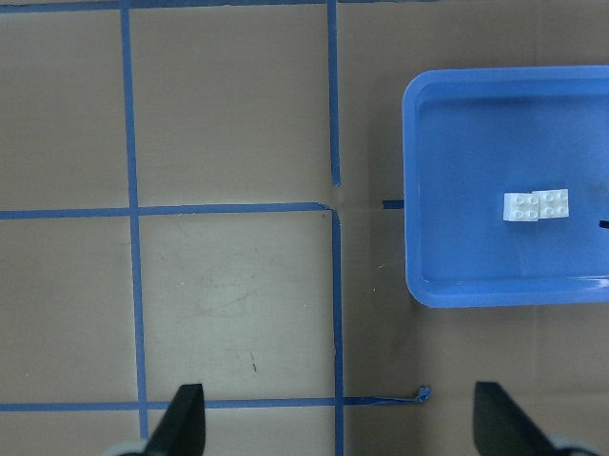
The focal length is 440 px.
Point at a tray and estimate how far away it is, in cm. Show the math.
Position in the image: (476, 142)
Edges: (505, 69), (509, 305)
Apparent size = sqrt((509 - 505)^2 + (305 - 69)^2) = 236 px
Physical size ≈ 26.4 cm
Depth = focal length * physical size / apparent size = 440 * 26.4 / 236 = 49.2 cm
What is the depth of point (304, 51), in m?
0.514
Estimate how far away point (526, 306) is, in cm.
53.3
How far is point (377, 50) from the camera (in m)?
0.514
